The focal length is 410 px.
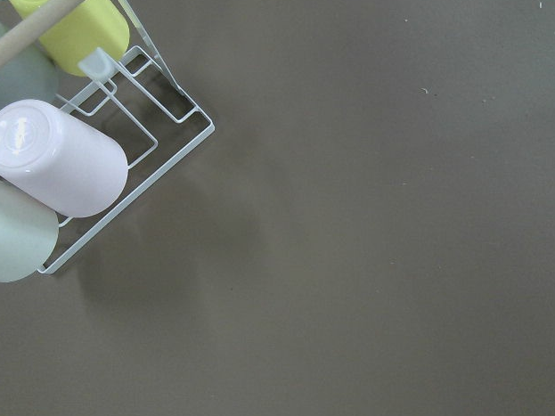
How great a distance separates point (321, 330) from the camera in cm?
38.8

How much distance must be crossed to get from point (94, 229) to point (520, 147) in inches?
17.23

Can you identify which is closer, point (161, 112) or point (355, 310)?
point (355, 310)

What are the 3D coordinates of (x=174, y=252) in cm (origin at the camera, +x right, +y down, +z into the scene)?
(-10.4, 4.5, 41.5)

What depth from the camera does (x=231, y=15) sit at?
1.556 ft

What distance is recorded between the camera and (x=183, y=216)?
423 mm

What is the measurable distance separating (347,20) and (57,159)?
343mm

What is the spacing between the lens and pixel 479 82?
1.432 feet

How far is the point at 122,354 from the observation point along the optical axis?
39.5 centimetres

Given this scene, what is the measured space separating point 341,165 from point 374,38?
0.495ft

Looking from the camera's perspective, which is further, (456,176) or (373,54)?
(373,54)

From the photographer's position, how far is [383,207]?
1.352ft

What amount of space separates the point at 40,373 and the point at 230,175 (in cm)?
26.5

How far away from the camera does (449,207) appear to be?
1.338ft

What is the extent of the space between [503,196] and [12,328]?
50.1 centimetres

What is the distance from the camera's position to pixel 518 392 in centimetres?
36.6

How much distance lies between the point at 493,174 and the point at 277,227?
0.22 meters

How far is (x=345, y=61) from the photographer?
452mm

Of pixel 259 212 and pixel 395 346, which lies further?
pixel 259 212

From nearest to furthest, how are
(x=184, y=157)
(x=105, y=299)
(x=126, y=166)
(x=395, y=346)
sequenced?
(x=126, y=166) < (x=395, y=346) < (x=105, y=299) < (x=184, y=157)

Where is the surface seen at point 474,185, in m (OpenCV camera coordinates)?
(0.195, -0.022, 0.411)

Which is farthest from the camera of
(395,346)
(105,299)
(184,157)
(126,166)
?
(184,157)

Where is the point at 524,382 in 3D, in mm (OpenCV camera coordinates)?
(220, 156, 367)
